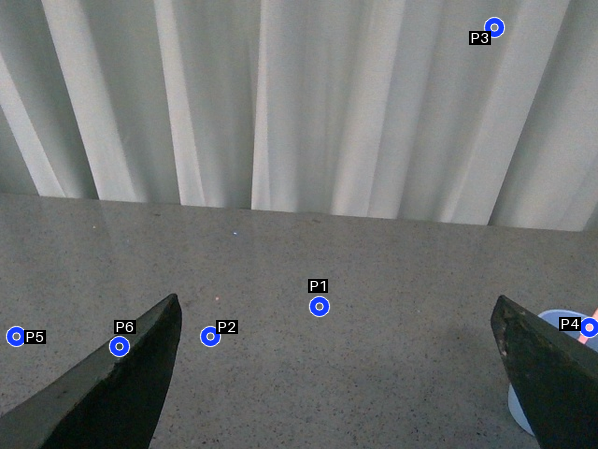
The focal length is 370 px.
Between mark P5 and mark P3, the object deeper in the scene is mark P3.
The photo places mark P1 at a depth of 47 centimetres.
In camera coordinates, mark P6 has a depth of 8 centimetres.
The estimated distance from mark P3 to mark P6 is 59 centimetres.
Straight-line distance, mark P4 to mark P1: 27 centimetres.
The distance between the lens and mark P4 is 30 centimetres.
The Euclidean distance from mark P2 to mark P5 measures 22 centimetres.
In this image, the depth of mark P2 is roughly 43 centimetres.
